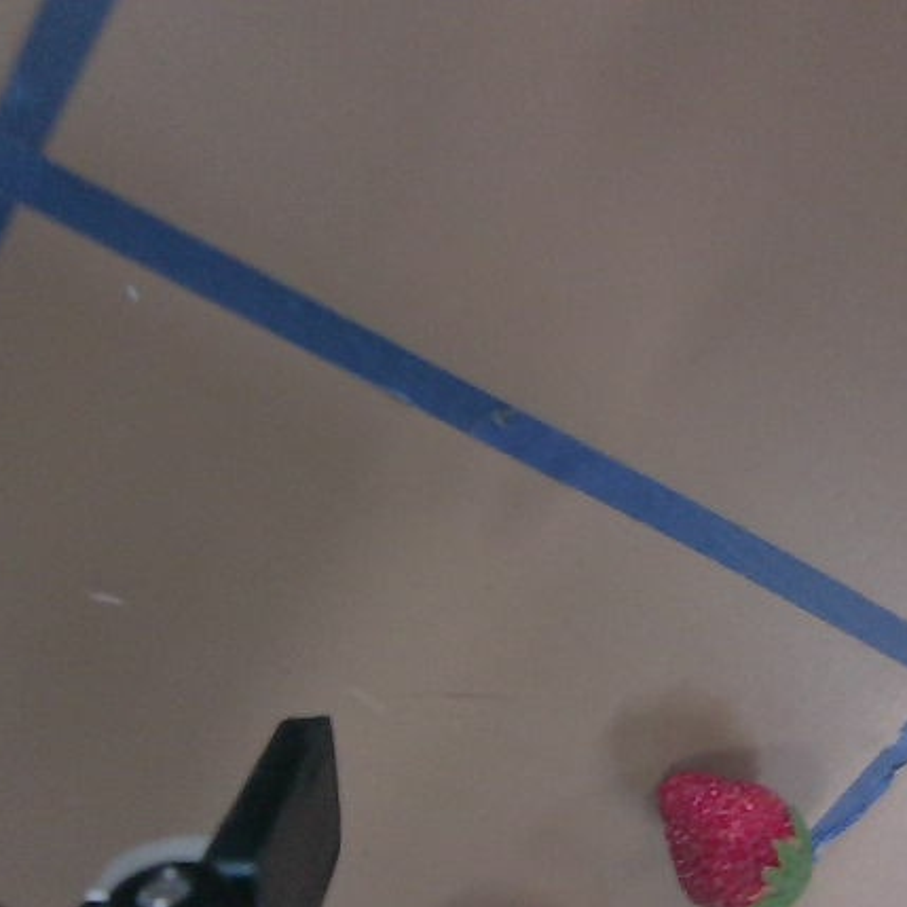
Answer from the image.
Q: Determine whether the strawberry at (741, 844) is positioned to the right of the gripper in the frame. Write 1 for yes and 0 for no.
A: 1
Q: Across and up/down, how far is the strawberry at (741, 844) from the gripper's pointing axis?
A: right 2.9 centimeters, then down 5.2 centimeters
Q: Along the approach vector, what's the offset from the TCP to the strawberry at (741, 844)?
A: 5.7 centimeters
